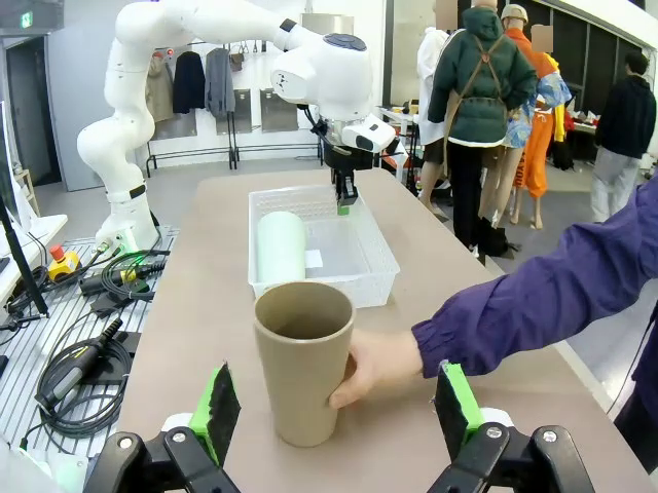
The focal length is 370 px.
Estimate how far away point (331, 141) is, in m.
0.589
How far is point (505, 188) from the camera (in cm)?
219.2
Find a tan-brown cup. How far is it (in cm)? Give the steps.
Pixel: (304, 374)
Edges: (259, 357), (344, 370)
Span in the image = √((344 - 259)² + (370 - 357)²) = 86 px
Actual span ≈ 7.5 cm
Distance from the camera = focal length · actual span / span in the image = 370 · 7.5 / 86 = 32.3 cm
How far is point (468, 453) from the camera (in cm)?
8.3
